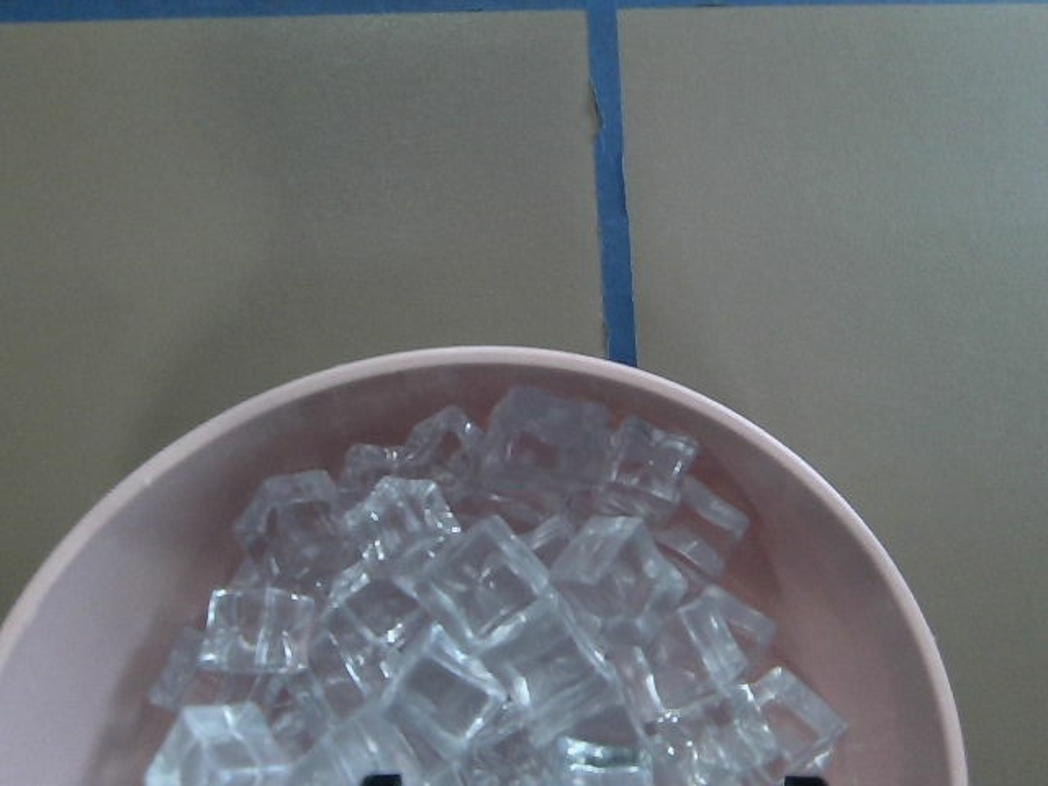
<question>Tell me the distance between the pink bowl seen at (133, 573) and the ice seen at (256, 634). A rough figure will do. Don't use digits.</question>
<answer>Three centimetres.</answer>
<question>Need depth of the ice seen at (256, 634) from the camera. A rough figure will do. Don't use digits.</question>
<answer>Eighteen centimetres.</answer>
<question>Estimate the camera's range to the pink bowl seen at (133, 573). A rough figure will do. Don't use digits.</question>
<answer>Sixteen centimetres.</answer>
